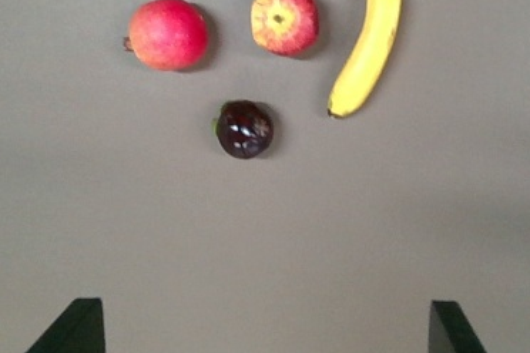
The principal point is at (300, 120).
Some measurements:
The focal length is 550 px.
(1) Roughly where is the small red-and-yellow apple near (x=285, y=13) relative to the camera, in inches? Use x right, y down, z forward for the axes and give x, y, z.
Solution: (-0.6, -4.0, 20.9)
